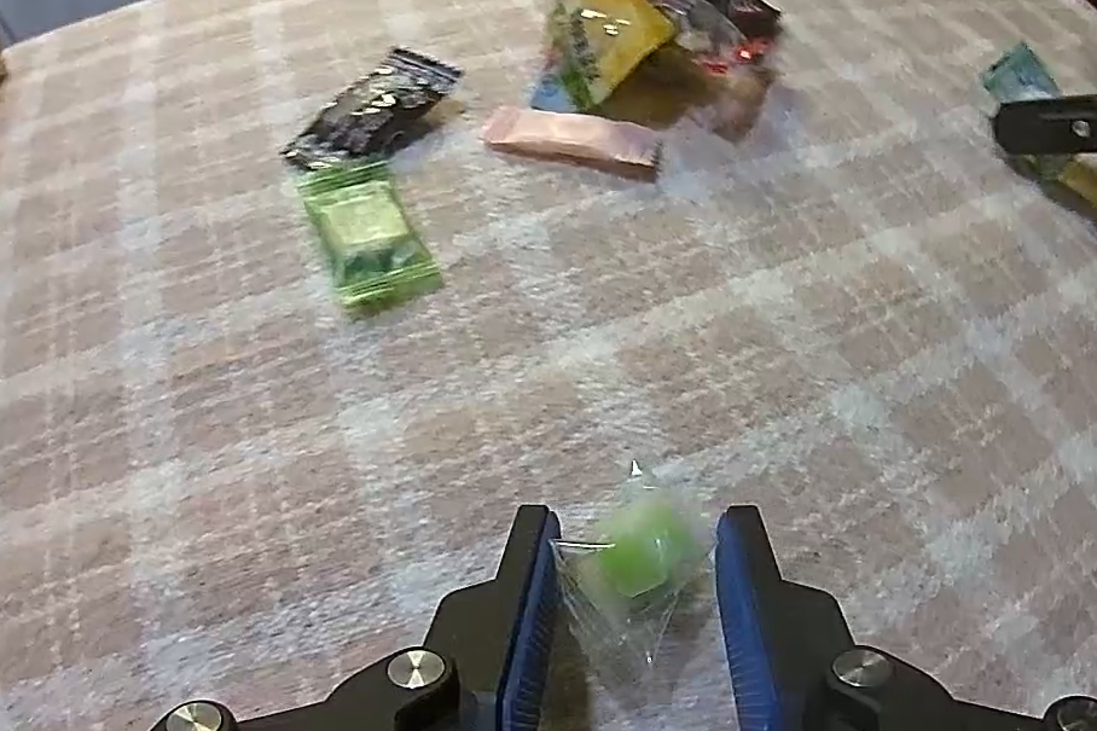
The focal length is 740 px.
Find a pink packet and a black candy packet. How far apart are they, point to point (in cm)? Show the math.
Pink packet: at (568, 135), depth ≈ 20.1 cm
Black candy packet: at (381, 109), depth ≈ 19.2 cm
Difference across the image ≈ 5.3 cm
Depth difference = 20.1 - 19.2 = 0.9 cm
Straight-line distance = √(difference across the image² + depth difference²) = √(5.3² + 0.9²) = 5.4 cm
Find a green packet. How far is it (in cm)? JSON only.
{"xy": [381, 261], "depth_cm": 16.6}
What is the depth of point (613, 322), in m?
0.17
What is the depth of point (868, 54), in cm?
27.0
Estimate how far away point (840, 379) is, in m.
0.16
